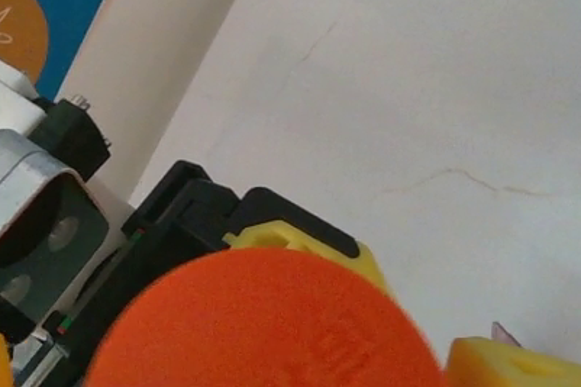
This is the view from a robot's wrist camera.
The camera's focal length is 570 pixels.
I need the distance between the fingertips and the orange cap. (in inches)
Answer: 1.0
